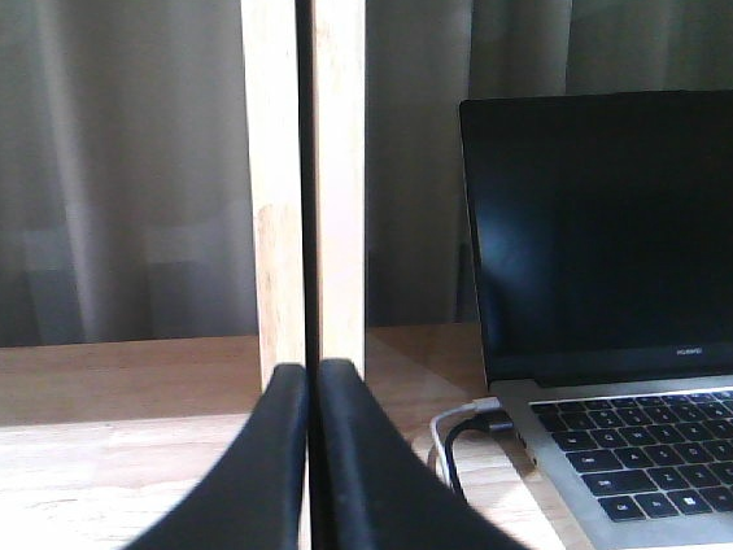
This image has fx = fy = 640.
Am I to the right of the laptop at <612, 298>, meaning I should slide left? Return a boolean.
false
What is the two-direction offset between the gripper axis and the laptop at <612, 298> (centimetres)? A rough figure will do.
22 centimetres right / 14 centimetres down
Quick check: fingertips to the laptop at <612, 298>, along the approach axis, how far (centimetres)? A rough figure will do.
approximately 32 centimetres
